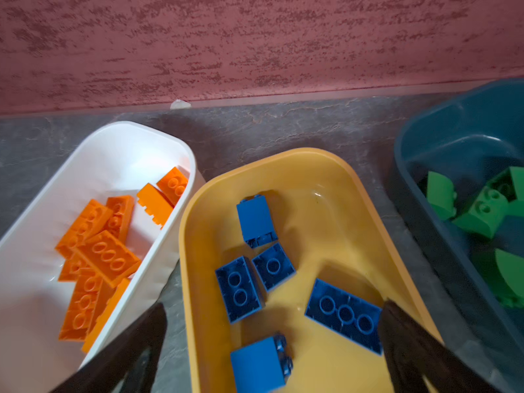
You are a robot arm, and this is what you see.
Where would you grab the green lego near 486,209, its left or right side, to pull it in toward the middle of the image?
Left
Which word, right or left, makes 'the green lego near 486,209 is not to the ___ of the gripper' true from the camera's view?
Left
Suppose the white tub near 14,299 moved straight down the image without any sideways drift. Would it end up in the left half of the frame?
Yes
